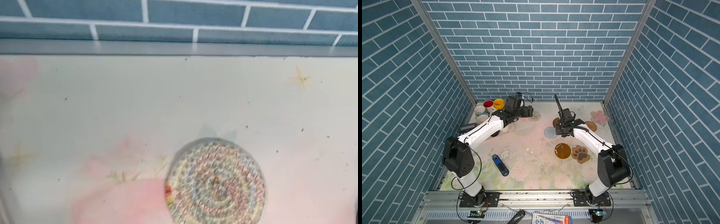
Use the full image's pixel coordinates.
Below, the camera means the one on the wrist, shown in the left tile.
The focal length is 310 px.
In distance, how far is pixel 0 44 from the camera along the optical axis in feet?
1.365

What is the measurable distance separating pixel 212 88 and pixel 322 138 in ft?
0.482

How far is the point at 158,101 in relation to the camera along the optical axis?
0.370 meters

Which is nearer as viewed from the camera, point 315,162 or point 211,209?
point 211,209

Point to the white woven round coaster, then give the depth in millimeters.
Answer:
(216, 191), 318 millimeters

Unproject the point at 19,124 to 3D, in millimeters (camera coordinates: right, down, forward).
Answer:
(-147, 14, 350)

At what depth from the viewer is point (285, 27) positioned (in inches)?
16.94

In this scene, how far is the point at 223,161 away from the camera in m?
0.333

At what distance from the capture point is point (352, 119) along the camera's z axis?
1.212ft

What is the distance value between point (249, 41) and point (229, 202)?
0.232 metres

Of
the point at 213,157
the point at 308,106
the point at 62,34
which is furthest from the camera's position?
the point at 62,34

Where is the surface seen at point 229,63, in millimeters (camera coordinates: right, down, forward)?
(66, -56, 401)

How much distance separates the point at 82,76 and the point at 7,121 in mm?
80

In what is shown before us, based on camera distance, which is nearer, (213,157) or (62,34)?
(213,157)

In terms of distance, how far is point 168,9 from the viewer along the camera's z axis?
15.60 inches

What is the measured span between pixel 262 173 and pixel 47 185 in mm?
207

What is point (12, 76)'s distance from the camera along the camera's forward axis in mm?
376

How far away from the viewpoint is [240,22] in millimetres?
418
